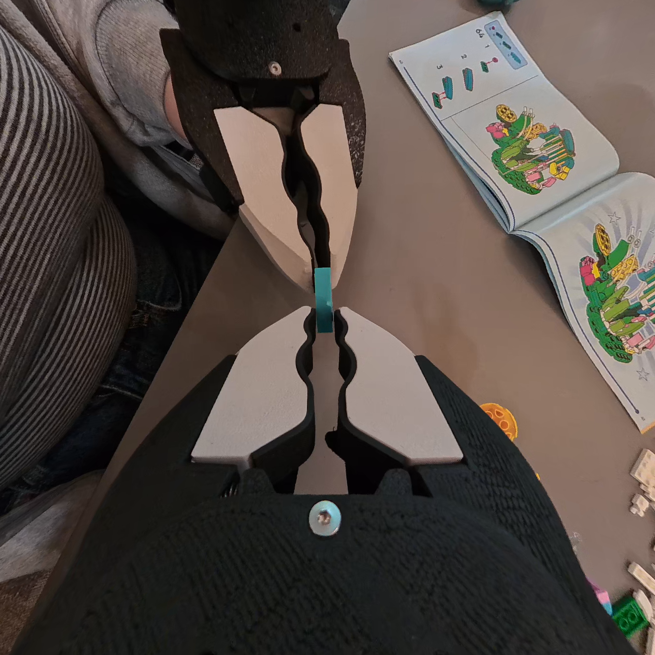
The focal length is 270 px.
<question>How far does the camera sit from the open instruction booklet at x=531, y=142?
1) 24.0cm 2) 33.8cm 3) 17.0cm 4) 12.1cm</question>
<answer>1) 24.0cm</answer>
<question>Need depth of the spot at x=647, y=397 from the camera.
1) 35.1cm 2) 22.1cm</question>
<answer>2) 22.1cm</answer>
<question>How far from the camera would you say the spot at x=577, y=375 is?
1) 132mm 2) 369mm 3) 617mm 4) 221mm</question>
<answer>4) 221mm</answer>
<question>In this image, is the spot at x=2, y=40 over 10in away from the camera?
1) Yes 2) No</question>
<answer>2) No</answer>
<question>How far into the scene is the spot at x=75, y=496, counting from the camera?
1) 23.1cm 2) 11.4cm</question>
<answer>1) 23.1cm</answer>
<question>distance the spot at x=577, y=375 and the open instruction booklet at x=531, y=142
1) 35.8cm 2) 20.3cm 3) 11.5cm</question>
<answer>2) 20.3cm</answer>
